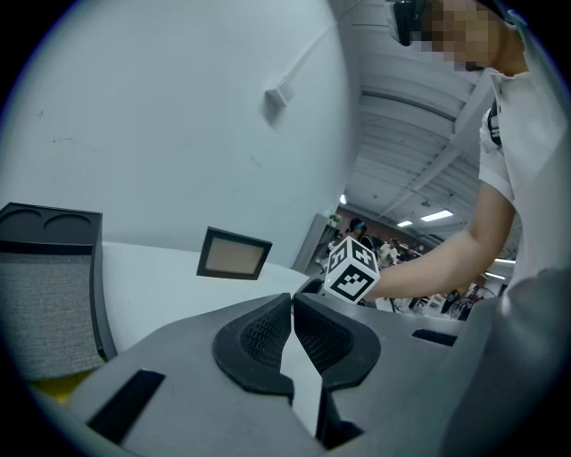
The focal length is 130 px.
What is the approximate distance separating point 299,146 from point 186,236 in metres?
0.637

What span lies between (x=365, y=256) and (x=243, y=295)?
0.829 feet

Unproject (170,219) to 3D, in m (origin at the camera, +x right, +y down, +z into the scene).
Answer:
(-0.314, -0.023, 0.293)

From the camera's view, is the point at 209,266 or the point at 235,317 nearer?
the point at 235,317

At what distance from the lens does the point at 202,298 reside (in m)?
0.203

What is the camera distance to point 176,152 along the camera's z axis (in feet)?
0.786

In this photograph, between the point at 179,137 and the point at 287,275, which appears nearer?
the point at 179,137

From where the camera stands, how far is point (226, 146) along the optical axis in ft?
1.124

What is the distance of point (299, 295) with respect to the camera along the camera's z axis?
0.099m

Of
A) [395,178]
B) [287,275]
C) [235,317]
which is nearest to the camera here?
[235,317]

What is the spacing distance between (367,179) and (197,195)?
11.926 ft

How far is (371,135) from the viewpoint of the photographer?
1717 mm

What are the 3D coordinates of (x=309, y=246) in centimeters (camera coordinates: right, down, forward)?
(21.1, 19.7, 136.6)

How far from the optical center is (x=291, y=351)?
0.177m

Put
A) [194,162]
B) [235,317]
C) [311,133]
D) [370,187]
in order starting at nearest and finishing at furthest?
[235,317] → [194,162] → [311,133] → [370,187]

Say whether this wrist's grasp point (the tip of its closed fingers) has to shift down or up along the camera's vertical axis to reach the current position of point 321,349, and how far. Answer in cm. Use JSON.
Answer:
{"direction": "down", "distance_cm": 2.5}

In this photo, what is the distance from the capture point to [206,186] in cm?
34.9

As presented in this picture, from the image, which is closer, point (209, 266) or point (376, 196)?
point (209, 266)

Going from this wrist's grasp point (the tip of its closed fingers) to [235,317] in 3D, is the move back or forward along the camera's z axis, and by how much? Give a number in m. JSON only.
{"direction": "back", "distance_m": 0.043}

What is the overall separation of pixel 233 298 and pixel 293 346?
0.482 ft

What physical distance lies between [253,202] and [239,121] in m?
0.301

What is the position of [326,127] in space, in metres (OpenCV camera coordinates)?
(0.251, -0.675, 0.766)

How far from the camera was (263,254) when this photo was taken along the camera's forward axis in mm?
330

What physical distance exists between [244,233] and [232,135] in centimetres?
38.4

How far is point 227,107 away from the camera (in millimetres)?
279

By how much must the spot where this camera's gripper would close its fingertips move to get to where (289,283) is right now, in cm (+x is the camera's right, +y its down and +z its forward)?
(-0.5, 12.1, 29.3)

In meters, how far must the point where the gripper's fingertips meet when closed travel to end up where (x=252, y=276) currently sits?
0.256
